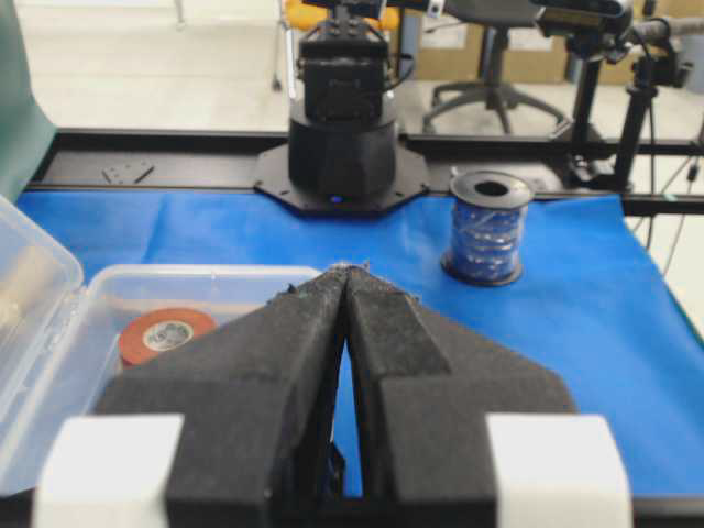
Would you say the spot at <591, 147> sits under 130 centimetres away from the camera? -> Yep
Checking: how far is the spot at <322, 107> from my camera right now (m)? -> 0.696 metres
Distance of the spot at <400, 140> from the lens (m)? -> 0.872 metres
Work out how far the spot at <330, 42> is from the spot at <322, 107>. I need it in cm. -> 6.3 centimetres
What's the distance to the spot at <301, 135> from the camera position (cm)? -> 71.9 centimetres
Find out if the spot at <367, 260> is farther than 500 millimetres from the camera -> Yep
